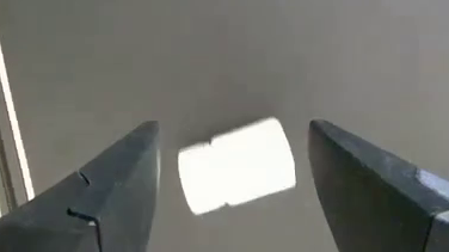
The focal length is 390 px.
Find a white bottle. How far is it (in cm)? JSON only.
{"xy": [238, 166], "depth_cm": 21.9}
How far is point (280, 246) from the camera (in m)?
0.245
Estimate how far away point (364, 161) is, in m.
0.078
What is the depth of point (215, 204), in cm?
22.6
